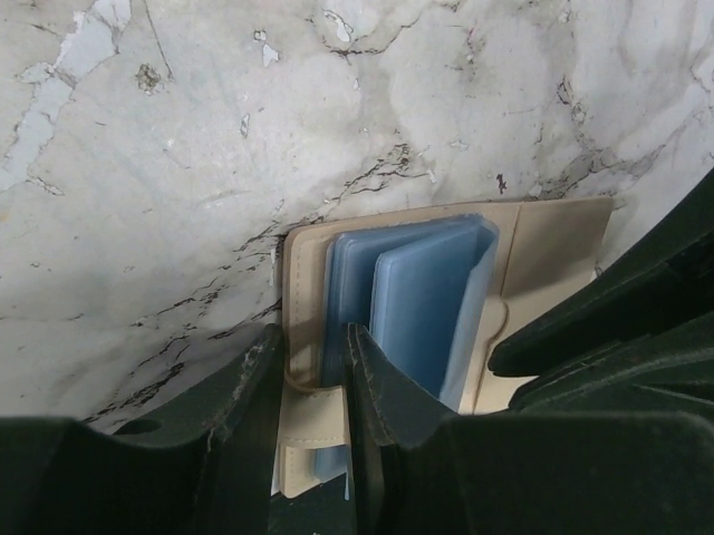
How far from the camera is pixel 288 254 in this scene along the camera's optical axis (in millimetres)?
140

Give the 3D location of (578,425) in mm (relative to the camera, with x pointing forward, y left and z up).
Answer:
(35, -16, -11)

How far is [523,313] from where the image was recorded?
0.220 metres

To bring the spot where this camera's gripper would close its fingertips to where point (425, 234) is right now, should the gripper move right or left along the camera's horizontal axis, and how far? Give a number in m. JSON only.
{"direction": "right", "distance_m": 0.036}

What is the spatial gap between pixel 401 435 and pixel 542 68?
0.168 m

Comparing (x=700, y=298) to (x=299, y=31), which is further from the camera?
(x=700, y=298)

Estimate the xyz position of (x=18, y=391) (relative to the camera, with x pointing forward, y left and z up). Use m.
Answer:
(0.109, 0.080, -0.029)

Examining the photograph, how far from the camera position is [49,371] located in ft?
0.368

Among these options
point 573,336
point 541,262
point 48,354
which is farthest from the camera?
point 541,262

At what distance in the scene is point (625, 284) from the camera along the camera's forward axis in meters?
0.151

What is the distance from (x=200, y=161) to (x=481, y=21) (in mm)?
105

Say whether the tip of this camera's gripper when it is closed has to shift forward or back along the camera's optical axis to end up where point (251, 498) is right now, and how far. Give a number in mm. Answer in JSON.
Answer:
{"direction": "back", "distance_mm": 53}

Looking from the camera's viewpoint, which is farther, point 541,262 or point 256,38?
point 541,262

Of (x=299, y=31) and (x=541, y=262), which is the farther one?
(x=541, y=262)

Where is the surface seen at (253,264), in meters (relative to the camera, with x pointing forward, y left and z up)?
(0.138, 0.030, 0.001)

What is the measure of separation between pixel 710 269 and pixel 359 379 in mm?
120

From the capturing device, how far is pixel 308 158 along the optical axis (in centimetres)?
13.7

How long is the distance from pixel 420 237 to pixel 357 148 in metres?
0.037

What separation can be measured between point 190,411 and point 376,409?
0.103 ft

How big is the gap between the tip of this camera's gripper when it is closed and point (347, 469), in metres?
0.070

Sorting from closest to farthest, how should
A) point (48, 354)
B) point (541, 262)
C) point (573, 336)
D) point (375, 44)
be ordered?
point (48, 354) < point (375, 44) < point (573, 336) < point (541, 262)

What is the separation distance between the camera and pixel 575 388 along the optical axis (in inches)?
5.53

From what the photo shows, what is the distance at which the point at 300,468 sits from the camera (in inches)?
6.77

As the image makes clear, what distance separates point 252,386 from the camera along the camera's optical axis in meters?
0.095

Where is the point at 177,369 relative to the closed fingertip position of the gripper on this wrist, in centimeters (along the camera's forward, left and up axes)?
(-1.5, 3.7, -0.8)

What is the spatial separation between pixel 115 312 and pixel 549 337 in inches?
5.13

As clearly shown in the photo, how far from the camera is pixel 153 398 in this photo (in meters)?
0.132
